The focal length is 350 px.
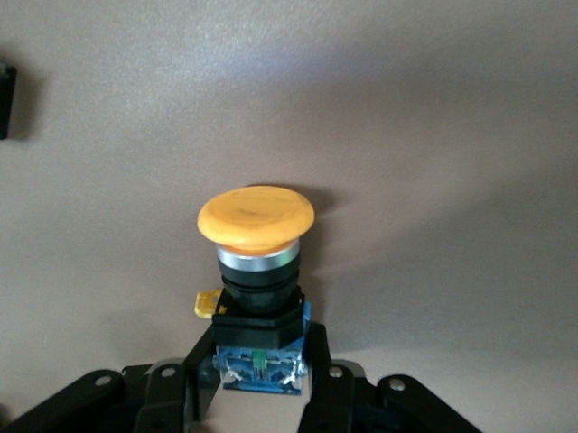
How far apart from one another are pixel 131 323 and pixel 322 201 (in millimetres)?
122

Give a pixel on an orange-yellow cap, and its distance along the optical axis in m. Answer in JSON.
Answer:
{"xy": [257, 216], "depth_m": 0.110}

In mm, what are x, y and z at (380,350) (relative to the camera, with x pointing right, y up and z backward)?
(41, -61, -160)

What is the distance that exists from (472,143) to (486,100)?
14mm

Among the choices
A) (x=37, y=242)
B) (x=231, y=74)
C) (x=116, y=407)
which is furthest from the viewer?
(x=37, y=242)

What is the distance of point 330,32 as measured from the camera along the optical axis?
4.40 inches

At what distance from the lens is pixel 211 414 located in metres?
0.199

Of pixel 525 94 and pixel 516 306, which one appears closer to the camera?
pixel 525 94

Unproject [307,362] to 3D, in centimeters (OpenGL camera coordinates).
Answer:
(0.6, -5.5, -13.4)

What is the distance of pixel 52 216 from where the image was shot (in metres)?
0.161

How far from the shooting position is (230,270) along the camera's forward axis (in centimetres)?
11.6

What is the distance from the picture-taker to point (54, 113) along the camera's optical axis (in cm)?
14.0

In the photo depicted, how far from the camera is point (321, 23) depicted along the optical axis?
0.365 ft

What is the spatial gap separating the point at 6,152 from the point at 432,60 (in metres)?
0.175

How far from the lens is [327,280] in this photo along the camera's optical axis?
0.149 m

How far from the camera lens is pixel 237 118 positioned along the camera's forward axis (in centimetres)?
12.8

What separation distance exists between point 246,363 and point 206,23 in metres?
0.121

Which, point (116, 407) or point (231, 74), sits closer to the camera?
point (116, 407)
